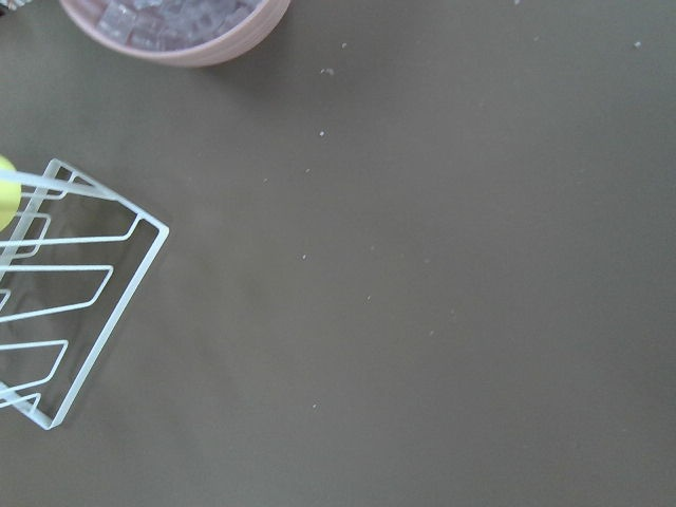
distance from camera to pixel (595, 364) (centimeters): 39.0
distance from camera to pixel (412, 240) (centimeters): 41.4
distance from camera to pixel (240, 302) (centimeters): 44.0
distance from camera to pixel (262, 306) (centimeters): 43.7
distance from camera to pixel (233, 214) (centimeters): 44.1
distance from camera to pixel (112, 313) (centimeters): 46.1
